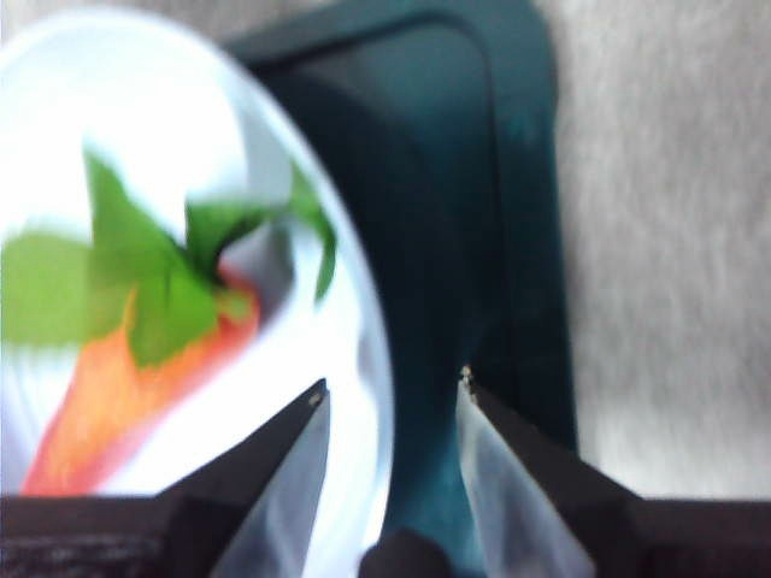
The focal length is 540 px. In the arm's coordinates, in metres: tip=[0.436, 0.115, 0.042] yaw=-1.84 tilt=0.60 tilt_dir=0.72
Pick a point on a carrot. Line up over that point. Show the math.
Carrot: pixel (116, 402)
Where the gripper would land: (399, 417)
Gap right in the picture ≈ -0.078 m
Gap up in the picture ≈ -0.004 m
Picture right, in the arm's axes = (cos(yaw), sin(yaw)) = (cos(-1.84), sin(-1.84)) = (-0.266, -0.964)
Picture up, in the arm's axes = (-sin(yaw), cos(yaw)) = (0.964, -0.266)
Move = gap right · picture right + gap up · picture up = -0.078 · (-0.266, -0.964) + (-0.004) · (0.964, -0.266) = (0.017, 0.076) m
New position = tip + move = (0.436, 0.115) + (0.017, 0.076) = (0.453, 0.191) m
Length of the move = √(0.017² + 0.076²) = 0.078 m
Lined up before moving (within 0.02 m)? 0.078 ≥ 0.02, so no
